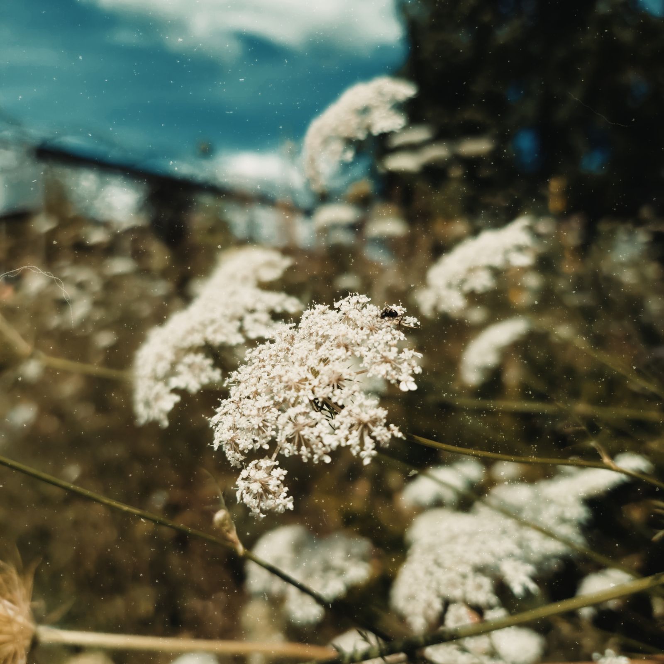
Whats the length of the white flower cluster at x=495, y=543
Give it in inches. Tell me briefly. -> Roughly 3.6 in at its longest.
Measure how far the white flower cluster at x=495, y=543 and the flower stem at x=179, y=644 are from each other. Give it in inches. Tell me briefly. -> The distance is about 4.0 in.
